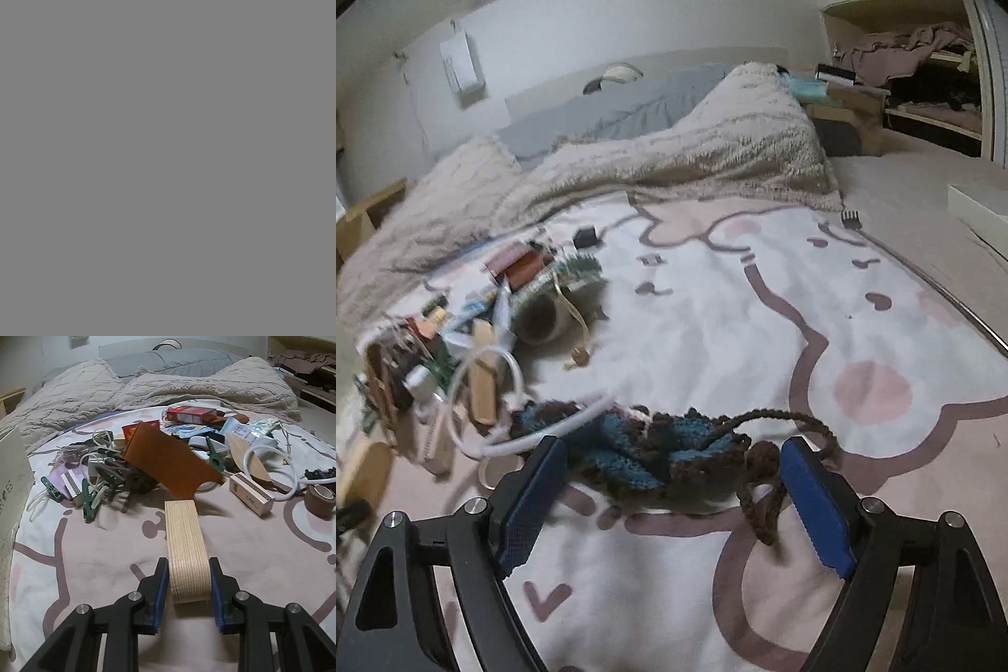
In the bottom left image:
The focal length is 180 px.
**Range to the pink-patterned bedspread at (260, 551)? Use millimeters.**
Around 134 millimeters.

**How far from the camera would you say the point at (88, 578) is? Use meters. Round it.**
Around 0.13 meters.

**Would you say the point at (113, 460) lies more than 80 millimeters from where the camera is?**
Yes.

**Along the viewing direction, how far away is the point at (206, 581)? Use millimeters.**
Around 95 millimeters.

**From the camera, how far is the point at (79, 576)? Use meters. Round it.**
Around 0.14 meters.

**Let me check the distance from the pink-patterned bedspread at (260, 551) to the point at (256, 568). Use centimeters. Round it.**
Around 2 centimeters.

